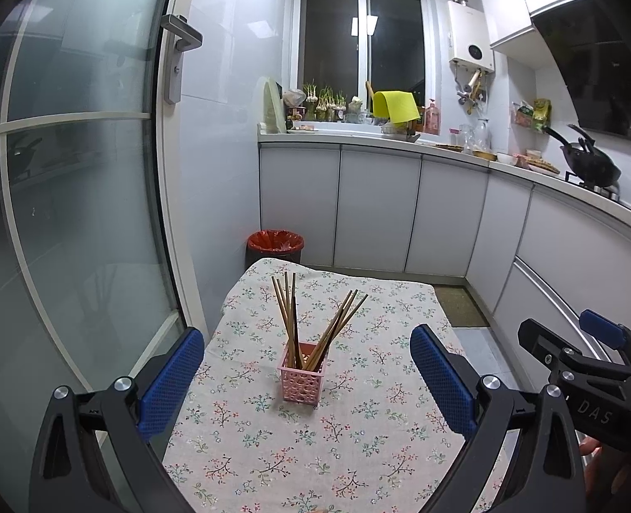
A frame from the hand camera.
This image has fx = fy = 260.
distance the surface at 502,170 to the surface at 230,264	132.1 centimeters
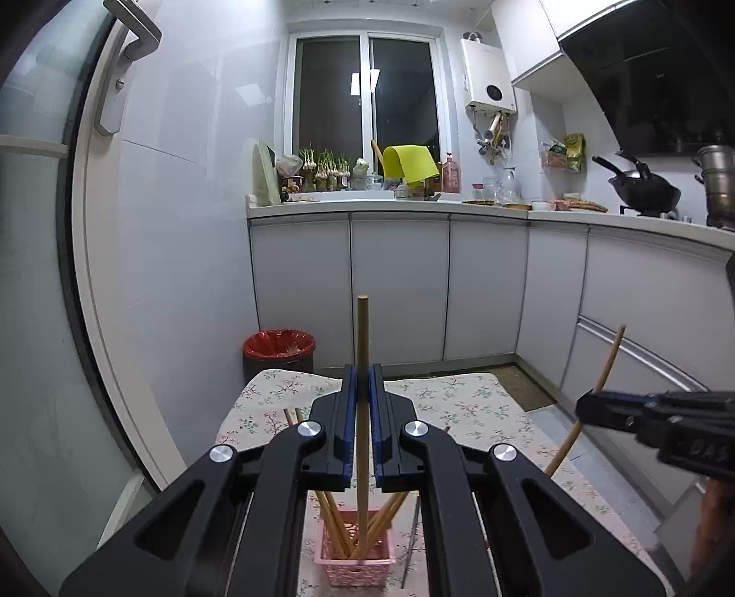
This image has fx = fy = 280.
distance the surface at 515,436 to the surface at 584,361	60.0 centimeters
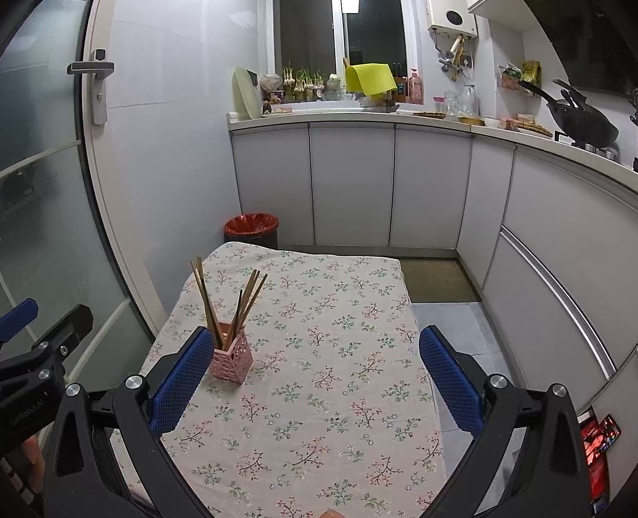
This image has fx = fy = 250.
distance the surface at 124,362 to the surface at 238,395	30.7 centimeters
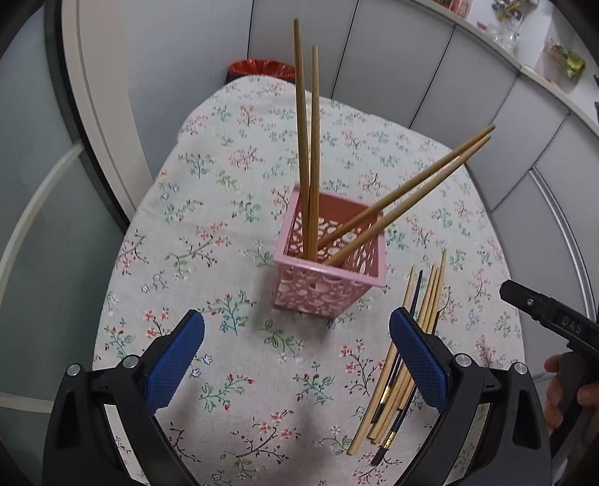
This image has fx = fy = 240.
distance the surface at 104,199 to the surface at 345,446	38.4 centimeters
